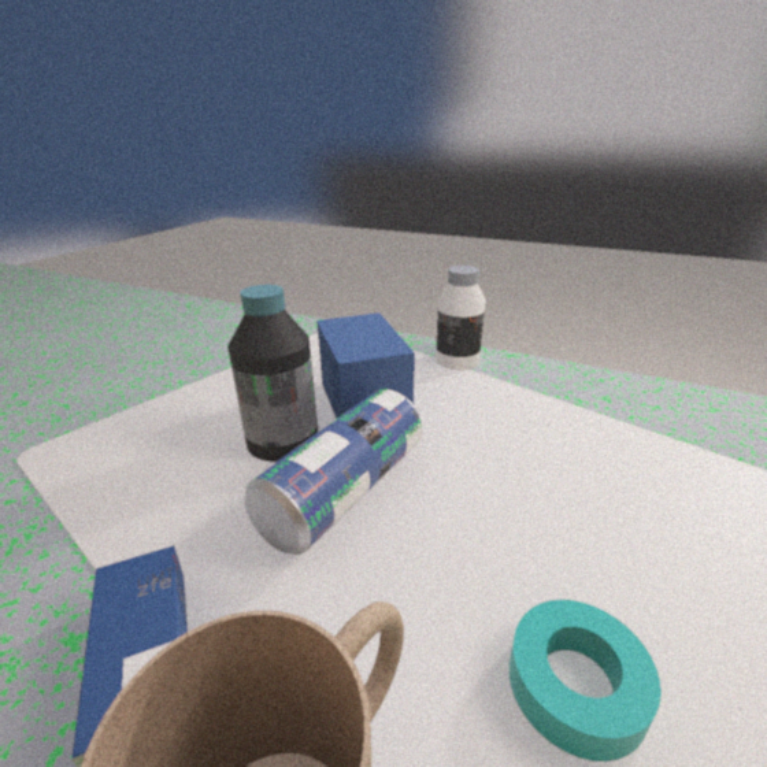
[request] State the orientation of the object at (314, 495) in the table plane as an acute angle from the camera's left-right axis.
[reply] 56°
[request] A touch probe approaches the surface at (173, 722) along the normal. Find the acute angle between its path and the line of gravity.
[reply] 88°
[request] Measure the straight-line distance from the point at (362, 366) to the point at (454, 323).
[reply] 14.7 cm
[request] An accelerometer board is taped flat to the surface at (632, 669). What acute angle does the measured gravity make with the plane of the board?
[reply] 90°
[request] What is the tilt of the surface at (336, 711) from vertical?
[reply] 2°
